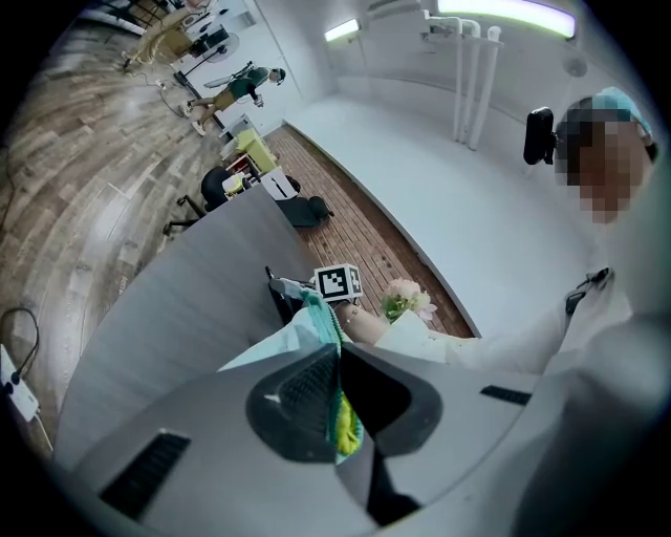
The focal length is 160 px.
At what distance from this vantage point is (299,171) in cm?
196.5

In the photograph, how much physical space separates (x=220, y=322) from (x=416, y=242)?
1.146 m

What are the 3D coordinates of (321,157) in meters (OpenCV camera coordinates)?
(-0.208, -1.532, 1.970)

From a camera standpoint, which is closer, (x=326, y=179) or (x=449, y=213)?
(x=449, y=213)

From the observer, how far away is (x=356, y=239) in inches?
52.06

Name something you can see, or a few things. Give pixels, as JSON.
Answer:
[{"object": "pouch", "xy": [316, 321]}]

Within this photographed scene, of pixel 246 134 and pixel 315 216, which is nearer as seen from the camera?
pixel 315 216

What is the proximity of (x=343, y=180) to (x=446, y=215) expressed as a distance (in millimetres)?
1133

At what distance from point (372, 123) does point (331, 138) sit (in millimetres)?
654

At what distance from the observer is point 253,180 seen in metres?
1.183

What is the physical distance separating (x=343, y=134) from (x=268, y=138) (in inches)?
93.25

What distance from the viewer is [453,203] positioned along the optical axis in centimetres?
105.2

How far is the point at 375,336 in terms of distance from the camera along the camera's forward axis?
27.7 centimetres

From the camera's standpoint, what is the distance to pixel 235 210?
1.217ft

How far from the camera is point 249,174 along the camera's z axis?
3.212 ft

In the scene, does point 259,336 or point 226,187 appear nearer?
point 259,336

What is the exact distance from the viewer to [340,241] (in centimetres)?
135.9

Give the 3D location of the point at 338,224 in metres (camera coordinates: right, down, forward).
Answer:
(0.018, -0.385, 1.435)
